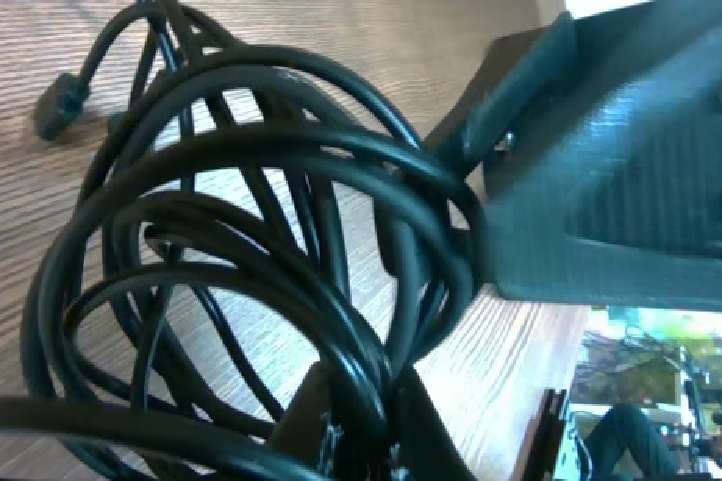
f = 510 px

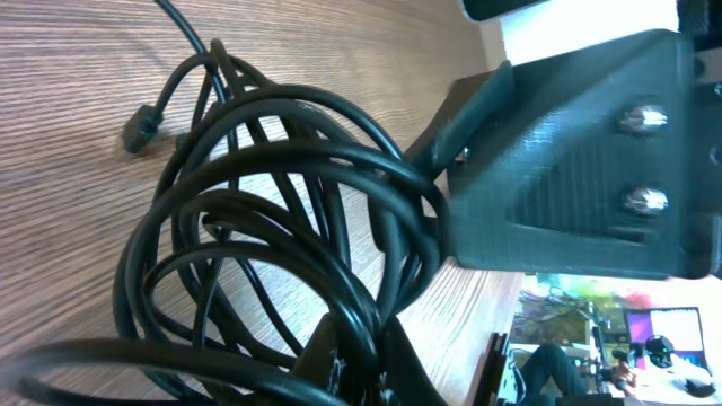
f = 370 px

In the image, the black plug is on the left.
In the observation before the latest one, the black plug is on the left.
